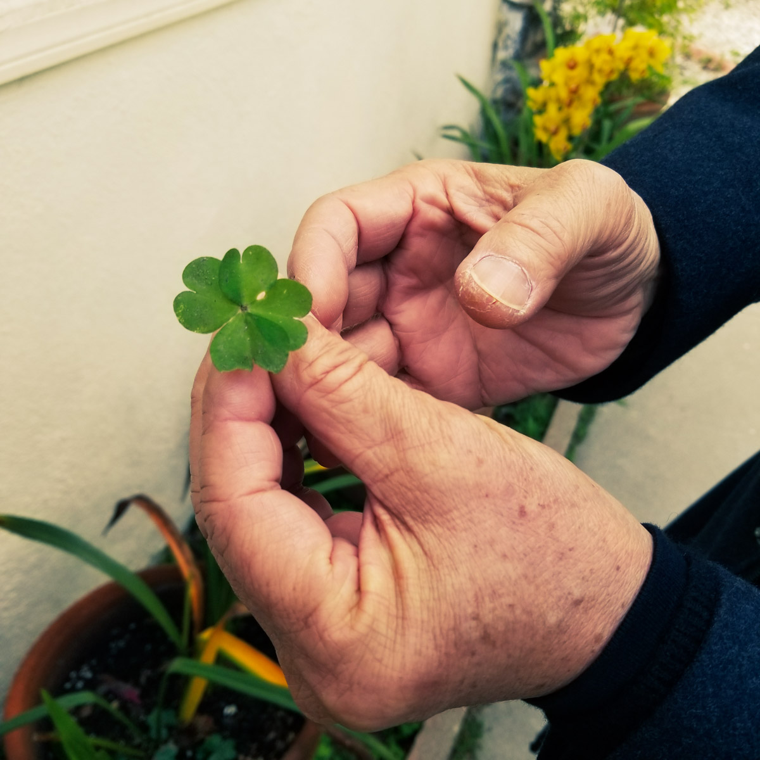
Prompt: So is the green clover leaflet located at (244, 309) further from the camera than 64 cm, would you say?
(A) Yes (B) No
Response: (B) No

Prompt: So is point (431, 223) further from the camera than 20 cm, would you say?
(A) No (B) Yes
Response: (B) Yes

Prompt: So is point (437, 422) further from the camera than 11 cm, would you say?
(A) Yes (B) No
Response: (A) Yes

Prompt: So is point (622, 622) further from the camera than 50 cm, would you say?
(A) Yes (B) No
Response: (B) No

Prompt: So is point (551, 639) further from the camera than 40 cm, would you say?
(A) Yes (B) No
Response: (B) No

